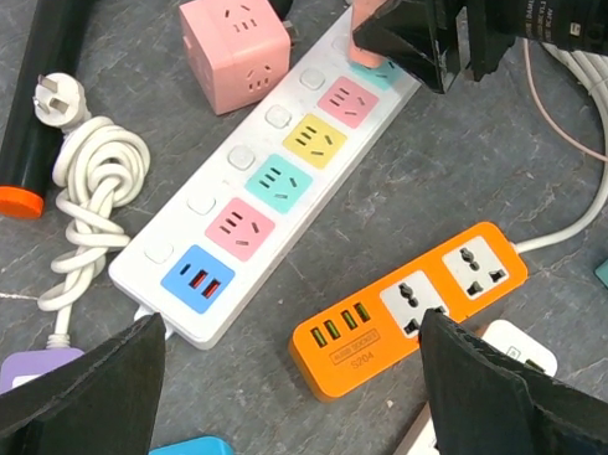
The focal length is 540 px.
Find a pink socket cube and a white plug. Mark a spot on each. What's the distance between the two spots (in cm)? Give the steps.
Pink socket cube: at (236, 36), depth: about 36.1 cm
White plug: at (61, 104), depth: about 34.2 cm
Offset in the image plane: about 12.1 cm
Depth offset = 36.1 - 34.2 = 1.9 cm
Straight-line distance = sqrt(offset in the image plane^2 + depth offset^2) = sqrt(12.1^2 + 1.9^2) = 12.2 cm
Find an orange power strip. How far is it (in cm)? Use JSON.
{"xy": [356, 339], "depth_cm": 32.4}
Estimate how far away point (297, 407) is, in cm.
33.8
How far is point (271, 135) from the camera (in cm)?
37.1
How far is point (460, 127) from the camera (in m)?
0.422
